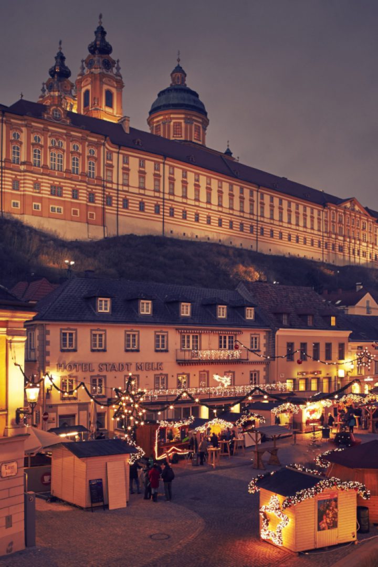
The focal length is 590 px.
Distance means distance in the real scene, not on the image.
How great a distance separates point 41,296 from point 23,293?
4.66 meters

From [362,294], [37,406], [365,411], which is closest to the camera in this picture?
[37,406]

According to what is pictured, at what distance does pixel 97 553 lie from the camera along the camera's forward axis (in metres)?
17.1

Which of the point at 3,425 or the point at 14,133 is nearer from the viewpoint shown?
the point at 3,425

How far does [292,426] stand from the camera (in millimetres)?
41875

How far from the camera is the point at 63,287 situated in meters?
40.2

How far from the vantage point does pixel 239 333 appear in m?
46.0

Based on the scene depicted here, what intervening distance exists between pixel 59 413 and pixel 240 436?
11.1 m

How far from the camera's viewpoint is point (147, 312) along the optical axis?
41.8 metres

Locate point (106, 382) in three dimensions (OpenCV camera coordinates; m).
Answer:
(-5.41, 6.51, 38.69)

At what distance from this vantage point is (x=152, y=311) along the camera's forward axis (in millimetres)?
42312

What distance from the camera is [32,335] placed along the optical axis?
37.9 m

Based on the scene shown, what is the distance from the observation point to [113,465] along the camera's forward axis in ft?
73.0

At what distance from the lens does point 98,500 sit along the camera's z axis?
71.8 feet

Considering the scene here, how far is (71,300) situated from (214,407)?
17713 mm

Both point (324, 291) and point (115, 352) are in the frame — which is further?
point (324, 291)

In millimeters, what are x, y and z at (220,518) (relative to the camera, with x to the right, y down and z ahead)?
(1109, 8206, 20656)

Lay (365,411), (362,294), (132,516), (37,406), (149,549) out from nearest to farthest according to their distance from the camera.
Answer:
1. (149,549)
2. (132,516)
3. (37,406)
4. (365,411)
5. (362,294)

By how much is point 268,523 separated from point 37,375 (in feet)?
70.0

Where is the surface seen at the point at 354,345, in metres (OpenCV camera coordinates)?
(15.35, 5.72, 54.81)

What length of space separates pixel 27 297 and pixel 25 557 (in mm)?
34371

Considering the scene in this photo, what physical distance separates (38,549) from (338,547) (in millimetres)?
9053

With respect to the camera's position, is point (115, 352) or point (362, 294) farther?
point (362, 294)
